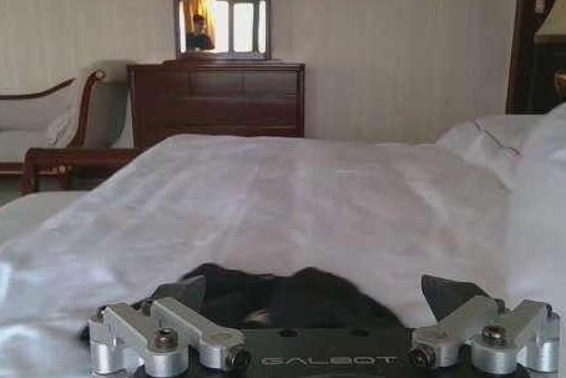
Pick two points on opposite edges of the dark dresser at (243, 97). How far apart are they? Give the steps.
Actual size ≈ 112.1 cm
Endpoints: (133, 105), (303, 93)
Size in pixels = √((303 - 133)² + (105 - 93)²) = 170 px
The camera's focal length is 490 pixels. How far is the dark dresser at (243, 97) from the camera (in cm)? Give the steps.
Depth = focal length · actual size / size in pixels = 490 · 112.1 / 170 = 323.1 cm
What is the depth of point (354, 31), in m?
3.556
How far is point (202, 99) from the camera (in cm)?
321.8
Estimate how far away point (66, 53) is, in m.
3.580
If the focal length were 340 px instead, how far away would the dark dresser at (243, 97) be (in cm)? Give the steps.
Depth = focal length · actual size / size in pixels = 340 · 112.1 / 170 = 224.2 cm
